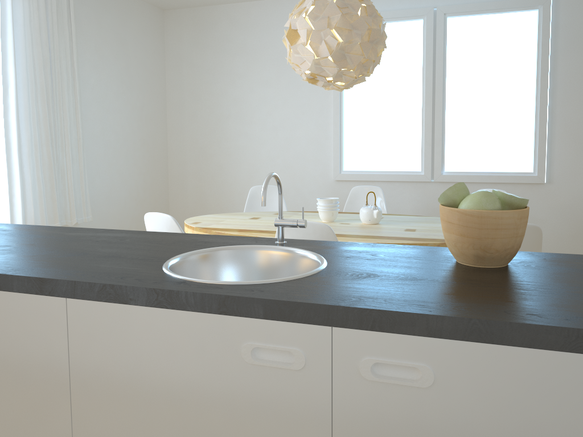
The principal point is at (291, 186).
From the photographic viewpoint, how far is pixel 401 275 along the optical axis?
112 cm

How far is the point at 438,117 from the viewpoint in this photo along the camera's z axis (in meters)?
4.59

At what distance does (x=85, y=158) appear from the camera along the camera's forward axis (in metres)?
4.23

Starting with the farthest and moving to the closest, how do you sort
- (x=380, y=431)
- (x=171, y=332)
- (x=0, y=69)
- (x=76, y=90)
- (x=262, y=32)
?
1. (x=262, y=32)
2. (x=76, y=90)
3. (x=0, y=69)
4. (x=171, y=332)
5. (x=380, y=431)

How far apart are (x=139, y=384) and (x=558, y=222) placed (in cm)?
426

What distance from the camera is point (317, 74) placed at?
3.01 meters

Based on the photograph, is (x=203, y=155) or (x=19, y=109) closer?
(x=19, y=109)

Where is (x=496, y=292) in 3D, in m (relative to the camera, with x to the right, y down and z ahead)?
(0.40, 0.21, 0.99)

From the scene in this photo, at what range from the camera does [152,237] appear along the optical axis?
1614 millimetres

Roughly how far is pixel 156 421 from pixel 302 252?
1.79ft

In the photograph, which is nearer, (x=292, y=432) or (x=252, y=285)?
(x=292, y=432)

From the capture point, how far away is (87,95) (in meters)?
4.35

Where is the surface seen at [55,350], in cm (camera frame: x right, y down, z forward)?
(-53, 37, 113)

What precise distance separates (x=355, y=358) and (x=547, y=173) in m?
4.09

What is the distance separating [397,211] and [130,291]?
4003 mm

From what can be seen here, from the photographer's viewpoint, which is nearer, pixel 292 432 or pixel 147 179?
pixel 292 432

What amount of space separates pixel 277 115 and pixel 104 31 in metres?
1.78

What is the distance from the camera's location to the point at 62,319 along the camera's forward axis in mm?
1118

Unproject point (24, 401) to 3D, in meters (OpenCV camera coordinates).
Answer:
(-0.62, 0.50, 1.17)

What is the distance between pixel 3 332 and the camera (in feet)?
3.86

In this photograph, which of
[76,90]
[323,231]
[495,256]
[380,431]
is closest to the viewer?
[380,431]

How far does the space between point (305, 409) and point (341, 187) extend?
4.07 m

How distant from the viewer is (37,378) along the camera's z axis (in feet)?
3.79
